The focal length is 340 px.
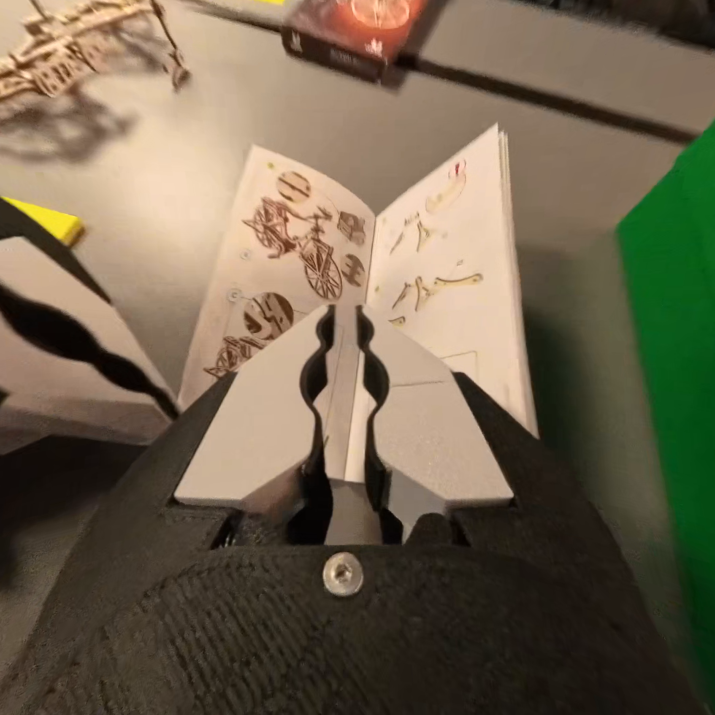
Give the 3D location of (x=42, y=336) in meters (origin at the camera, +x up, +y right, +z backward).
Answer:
(0.009, -0.123, -0.128)

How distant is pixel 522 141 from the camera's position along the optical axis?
27.1cm

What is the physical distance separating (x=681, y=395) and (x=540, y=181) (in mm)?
173

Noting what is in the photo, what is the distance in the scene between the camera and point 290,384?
92 mm

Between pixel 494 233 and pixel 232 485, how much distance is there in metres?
0.131

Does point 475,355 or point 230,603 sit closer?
point 230,603

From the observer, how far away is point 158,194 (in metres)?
0.211

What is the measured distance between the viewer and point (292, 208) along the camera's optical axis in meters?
0.183

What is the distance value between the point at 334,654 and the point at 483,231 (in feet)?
0.475

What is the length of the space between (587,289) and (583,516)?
0.209 metres

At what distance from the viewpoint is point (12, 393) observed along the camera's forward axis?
3.91 inches

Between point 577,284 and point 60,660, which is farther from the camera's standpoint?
point 577,284

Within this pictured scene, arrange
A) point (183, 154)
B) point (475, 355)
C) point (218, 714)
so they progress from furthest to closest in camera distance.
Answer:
point (183, 154)
point (475, 355)
point (218, 714)

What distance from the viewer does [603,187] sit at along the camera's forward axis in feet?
0.861

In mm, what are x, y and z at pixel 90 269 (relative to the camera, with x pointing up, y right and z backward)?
(51, -154, -188)

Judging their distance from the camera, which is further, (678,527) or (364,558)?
(678,527)

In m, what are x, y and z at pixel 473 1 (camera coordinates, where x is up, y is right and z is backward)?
(0.375, 0.122, -0.339)

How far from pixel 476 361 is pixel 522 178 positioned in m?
0.207

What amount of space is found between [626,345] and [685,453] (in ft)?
0.219

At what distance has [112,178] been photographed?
0.692ft

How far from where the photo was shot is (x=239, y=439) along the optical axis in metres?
0.077

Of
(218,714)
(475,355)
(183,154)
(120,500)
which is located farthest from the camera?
(183,154)

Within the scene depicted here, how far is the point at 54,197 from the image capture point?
201 millimetres
